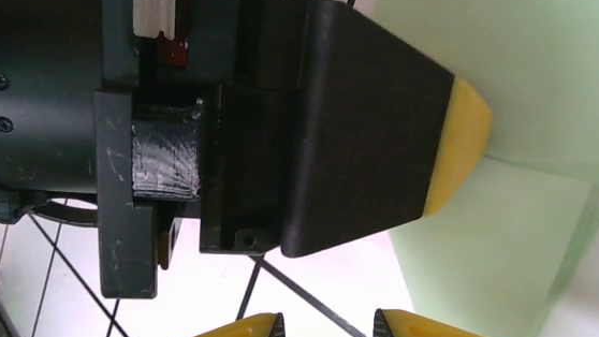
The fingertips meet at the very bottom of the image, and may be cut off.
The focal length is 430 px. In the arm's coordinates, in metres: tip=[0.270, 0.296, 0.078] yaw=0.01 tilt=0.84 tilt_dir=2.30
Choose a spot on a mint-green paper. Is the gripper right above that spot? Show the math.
Mint-green paper: pixel (539, 6)
Spot straight below the gripper: (444, 294)
Offset right in the picture ≈ 0.038 m
Offset up in the picture ≈ 0.092 m
Picture right, in the arm's axes = (cos(yaw), sin(yaw)) = (cos(0.01), sin(0.01)) = (1.000, 0.010)
Picture up, in the arm's axes = (-sin(yaw), cos(yaw)) = (-0.010, 1.000)
Move = offset right × picture right + offset up × picture up = 0.038 × (1.000, 0.010) + 0.092 × (-0.010, 1.000) = (0.037, 0.092) m
Goal = tip + move = (0.270, 0.296) + (0.037, 0.092) = (0.307, 0.388) m
Length of the move = √(0.037² + 0.092²) = 0.099 m
Lined up (within 0.02 m)? 0.099 ≥ 0.02, so no
